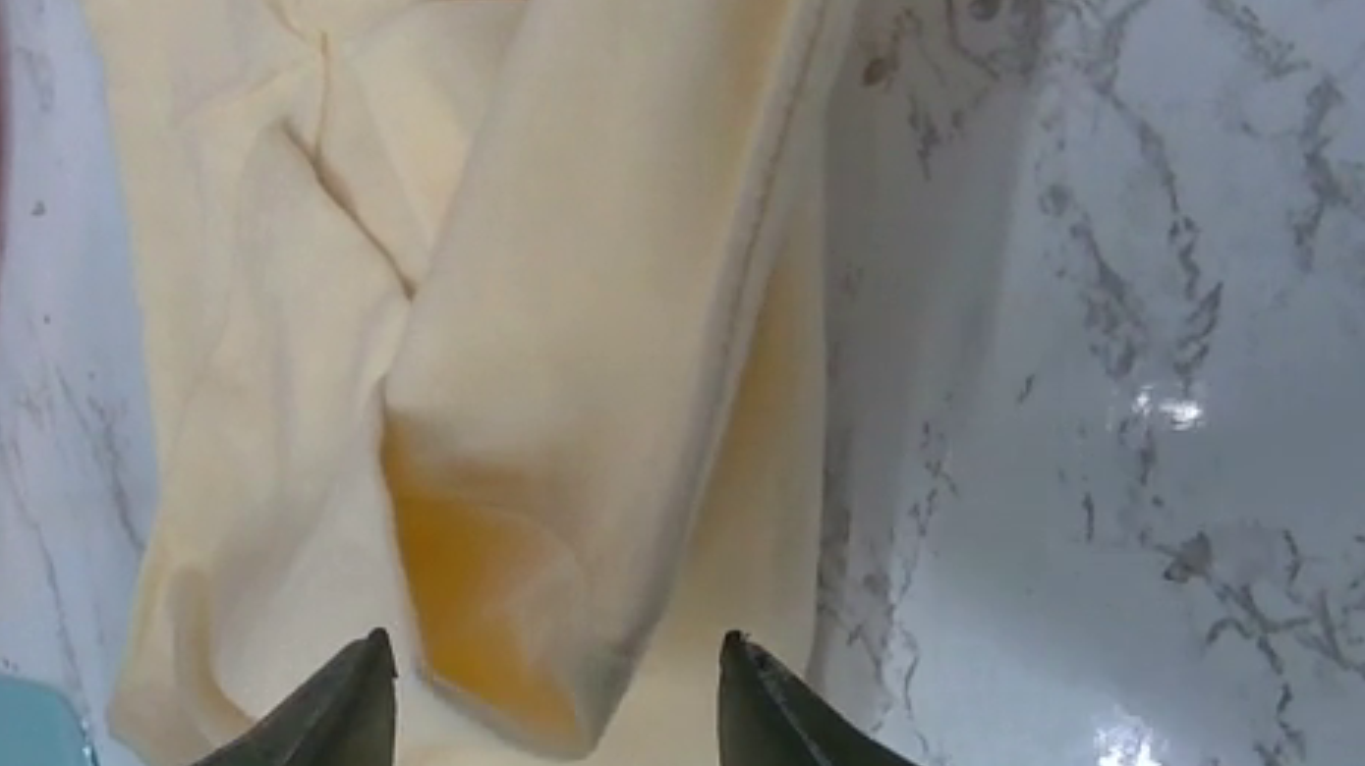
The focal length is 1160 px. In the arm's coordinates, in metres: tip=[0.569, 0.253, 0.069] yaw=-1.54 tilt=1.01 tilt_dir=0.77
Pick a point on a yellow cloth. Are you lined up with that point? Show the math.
Yellow cloth: at (473, 69)
Where the gripper would land if lowered straight down: (651, 637)
Gap right in the image ≈ -0.041 m
Gap up in the image ≈ 0.082 m
Image right, in the arm's axes = (cos(yaw), sin(yaw)) = (cos(-1.54), sin(-1.54)) = (0.031, -1.000)
Image up, in the arm's axes = (-sin(yaw), cos(yaw)) = (1.000, 0.031)
Move = gap right * image right + gap up * image up = -0.041 * (0.031, -1.000) + 0.082 * (1.000, 0.031) = (0.081, 0.044) m
Target = tip + move = (0.569, 0.253) + (0.081, 0.044) = (0.650, 0.297) m
Length of the move = sqrt(0.081^2 + 0.044^2) = 0.092 m
Lined up (within 0.02 m)? 0.092 >= 0.02, so no
